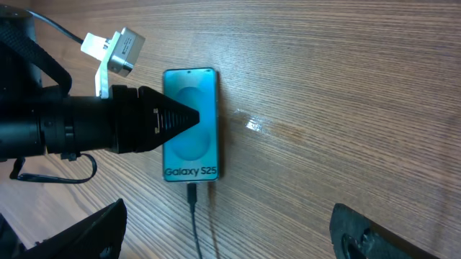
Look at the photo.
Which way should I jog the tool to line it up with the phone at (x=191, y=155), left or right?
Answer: left
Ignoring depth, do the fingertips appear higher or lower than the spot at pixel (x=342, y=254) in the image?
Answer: higher
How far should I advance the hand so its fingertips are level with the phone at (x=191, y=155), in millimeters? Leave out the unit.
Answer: 169
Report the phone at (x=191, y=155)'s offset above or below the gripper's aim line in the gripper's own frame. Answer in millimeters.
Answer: down by 74
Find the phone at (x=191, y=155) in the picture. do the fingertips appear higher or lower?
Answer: lower
